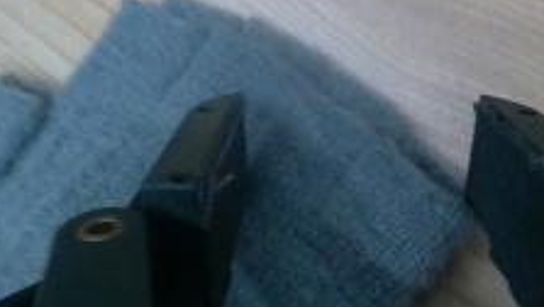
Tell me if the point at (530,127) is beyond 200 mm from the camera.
No.
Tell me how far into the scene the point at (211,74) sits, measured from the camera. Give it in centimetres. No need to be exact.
11 cm.
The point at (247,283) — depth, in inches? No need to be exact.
4 in.
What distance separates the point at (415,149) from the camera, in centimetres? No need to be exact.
12 cm.
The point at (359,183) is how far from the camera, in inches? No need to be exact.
4 in.
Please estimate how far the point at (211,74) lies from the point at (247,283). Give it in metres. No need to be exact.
0.04 m.
